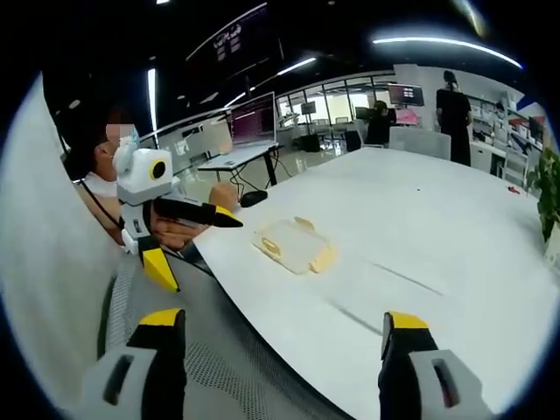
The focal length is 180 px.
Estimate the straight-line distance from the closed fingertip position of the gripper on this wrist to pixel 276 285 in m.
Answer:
0.187

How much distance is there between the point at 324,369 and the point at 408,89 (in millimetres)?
4100

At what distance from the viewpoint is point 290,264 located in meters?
0.340

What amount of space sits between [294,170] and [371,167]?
2.737m

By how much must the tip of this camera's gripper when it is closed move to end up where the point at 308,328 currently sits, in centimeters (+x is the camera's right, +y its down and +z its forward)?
(2.6, 9.2, 9.5)

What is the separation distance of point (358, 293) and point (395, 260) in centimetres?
9.9

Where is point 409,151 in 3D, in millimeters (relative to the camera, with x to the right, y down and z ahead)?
(757, -416, 845)

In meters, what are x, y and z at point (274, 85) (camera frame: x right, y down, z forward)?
(-0.207, -4.076, 4.402)

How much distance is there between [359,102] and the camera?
11.949 feet

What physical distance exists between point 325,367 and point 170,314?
0.189 metres

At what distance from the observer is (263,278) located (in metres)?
0.327

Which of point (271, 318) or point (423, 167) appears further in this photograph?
point (423, 167)

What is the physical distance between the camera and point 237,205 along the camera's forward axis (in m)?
0.651

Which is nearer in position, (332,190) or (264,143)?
(332,190)

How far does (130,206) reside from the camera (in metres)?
0.172

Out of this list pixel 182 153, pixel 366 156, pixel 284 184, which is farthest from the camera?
pixel 182 153

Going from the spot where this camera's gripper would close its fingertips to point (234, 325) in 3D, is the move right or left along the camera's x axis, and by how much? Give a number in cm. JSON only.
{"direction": "left", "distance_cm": 8.6}

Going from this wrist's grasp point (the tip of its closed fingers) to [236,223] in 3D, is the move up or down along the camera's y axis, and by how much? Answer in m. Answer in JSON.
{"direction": "up", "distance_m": 0.053}

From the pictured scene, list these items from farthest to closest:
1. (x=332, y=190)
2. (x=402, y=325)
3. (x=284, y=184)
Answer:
(x=284, y=184) > (x=332, y=190) > (x=402, y=325)

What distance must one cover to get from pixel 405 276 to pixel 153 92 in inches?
180.81

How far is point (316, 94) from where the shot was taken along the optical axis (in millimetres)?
4168

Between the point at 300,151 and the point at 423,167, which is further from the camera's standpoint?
the point at 300,151

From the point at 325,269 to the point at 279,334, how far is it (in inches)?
5.50

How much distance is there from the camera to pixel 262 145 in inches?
31.77

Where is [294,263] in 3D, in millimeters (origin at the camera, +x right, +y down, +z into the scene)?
(25, 78, 339)

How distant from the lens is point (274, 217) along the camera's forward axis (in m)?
0.512

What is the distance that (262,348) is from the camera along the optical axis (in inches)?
8.79
